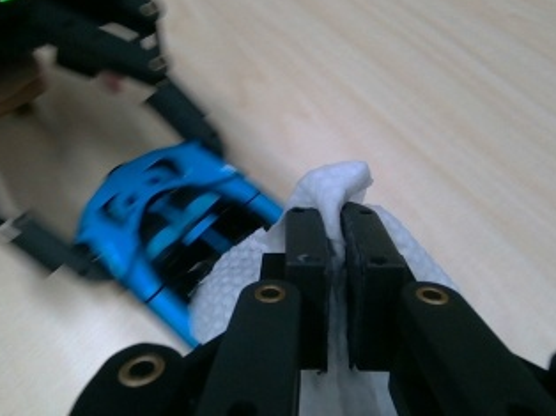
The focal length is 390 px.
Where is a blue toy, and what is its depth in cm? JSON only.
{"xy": [174, 208], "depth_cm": 15.2}
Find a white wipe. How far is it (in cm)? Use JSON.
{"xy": [344, 392], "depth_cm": 8.5}
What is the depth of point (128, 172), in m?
0.165
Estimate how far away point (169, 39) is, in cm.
23.7
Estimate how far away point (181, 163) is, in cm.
16.4
